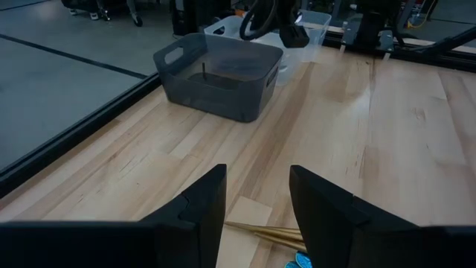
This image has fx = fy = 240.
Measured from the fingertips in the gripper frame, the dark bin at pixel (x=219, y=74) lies 53 mm left, 3 mm up and 425 mm forward.
